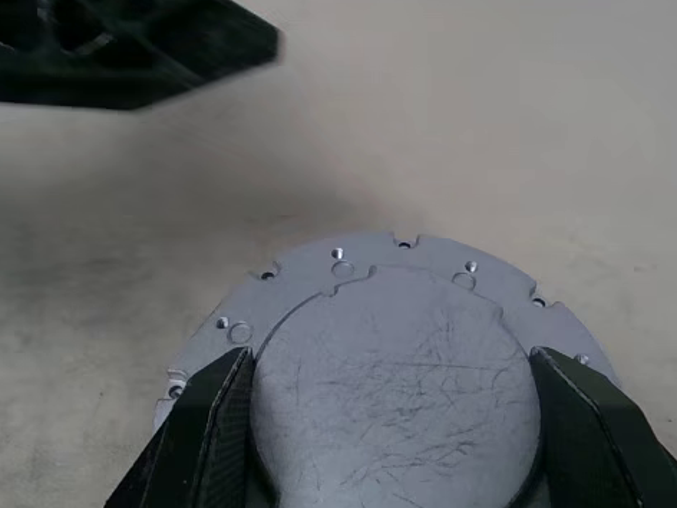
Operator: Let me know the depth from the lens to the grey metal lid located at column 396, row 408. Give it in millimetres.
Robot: About 94mm.
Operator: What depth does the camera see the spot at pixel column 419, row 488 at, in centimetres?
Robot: Somewhere near 8.6cm.
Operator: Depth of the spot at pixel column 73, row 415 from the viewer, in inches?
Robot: Estimated at 4.9in.
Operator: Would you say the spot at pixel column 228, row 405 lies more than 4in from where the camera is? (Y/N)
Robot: N
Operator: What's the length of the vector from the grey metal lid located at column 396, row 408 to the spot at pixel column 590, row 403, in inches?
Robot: About 1.2in.
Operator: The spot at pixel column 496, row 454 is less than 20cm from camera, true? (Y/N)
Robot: Y
